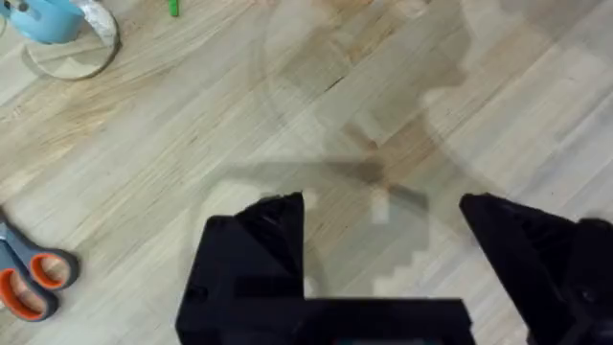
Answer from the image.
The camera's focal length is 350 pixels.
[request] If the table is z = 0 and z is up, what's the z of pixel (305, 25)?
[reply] About 0.000 m
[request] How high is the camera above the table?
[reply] About 0.398 m
